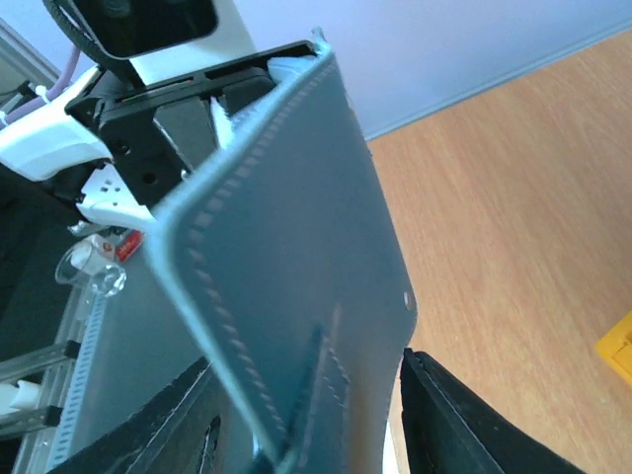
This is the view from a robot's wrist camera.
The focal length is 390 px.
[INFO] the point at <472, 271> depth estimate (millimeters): 464
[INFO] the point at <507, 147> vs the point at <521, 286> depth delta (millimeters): 106
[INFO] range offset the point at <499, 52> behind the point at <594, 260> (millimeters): 218
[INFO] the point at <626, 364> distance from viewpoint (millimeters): 326
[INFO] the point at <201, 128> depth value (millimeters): 140
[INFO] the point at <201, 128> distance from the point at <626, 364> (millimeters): 388
